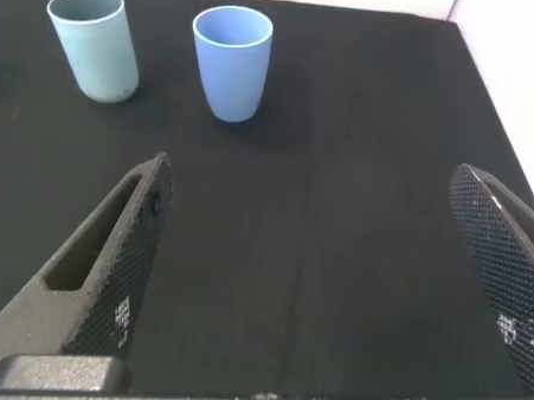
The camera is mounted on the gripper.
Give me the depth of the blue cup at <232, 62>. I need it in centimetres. 36.3 cm
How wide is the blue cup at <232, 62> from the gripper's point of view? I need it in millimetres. 70 mm
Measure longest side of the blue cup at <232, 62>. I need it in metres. 0.120 m
